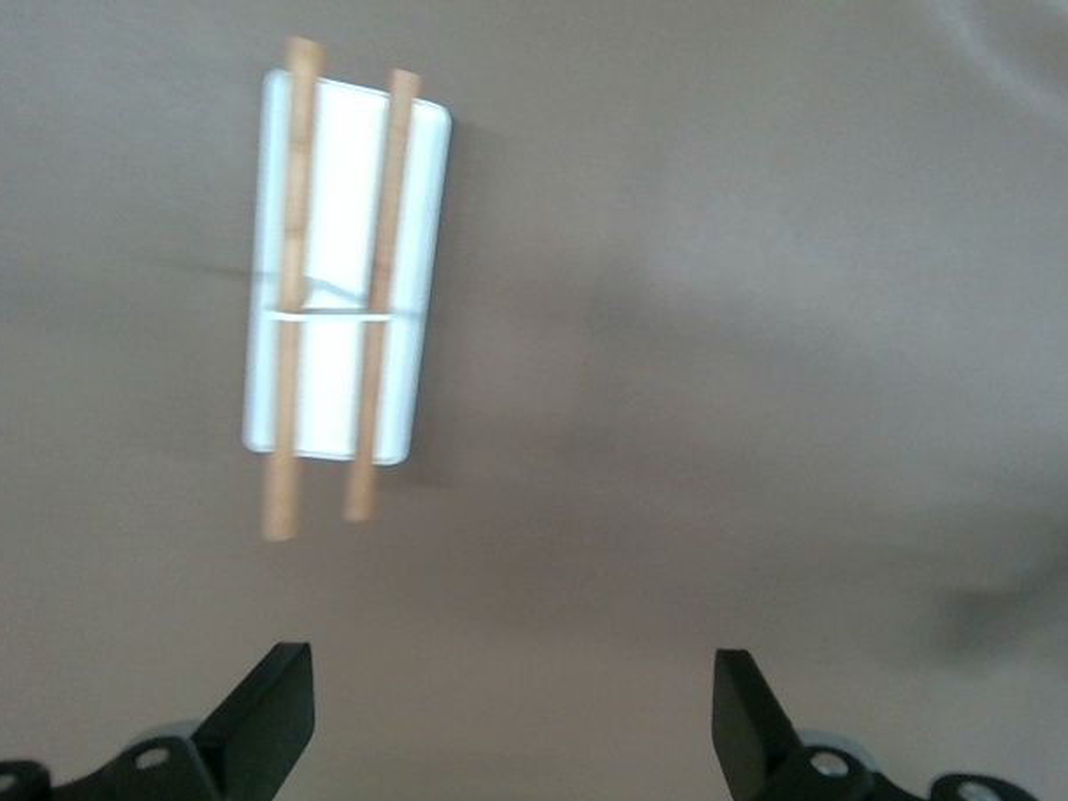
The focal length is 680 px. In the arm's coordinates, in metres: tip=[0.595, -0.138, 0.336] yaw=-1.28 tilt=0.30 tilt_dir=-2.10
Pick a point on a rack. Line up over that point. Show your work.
Rack: at (343, 264)
Where the gripper would land: (441, 378)
Error right in the picture ≈ -0.058 m
Error up in the picture ≈ 0.082 m
Picture right, in the arm's axes = (cos(yaw), sin(yaw)) = (cos(-1.28), sin(-1.28)) = (0.287, -0.958)
Picture up, in the arm's axes = (-sin(yaw), cos(yaw)) = (0.958, 0.287)
Move = error right × picture right + error up × picture up = -0.058 × (0.287, -0.958) + 0.082 × (0.958, 0.287) = (0.062, 0.079) m
Target = tip + move = (0.595, -0.138) + (0.062, 0.079) = (0.657, -0.059) m
Distance to move = √(0.062² + 0.079²) = 0.100 m
Lined up before moving (within 0.02 m)? 0.100 ≥ 0.02, so no
